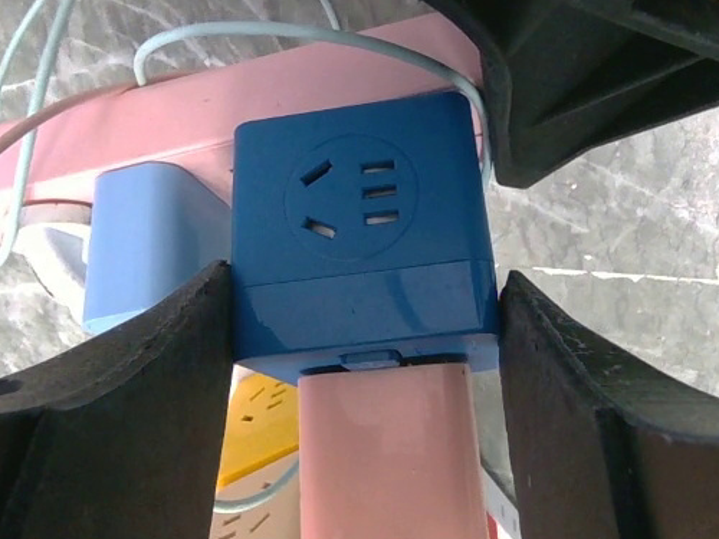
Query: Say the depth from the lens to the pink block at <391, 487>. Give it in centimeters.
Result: About 13.2 cm
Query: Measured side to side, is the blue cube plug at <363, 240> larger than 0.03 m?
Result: Yes
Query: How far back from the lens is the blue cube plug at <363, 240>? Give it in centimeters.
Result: About 13.5 cm
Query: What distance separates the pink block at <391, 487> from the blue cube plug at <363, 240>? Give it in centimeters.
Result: About 5.3 cm
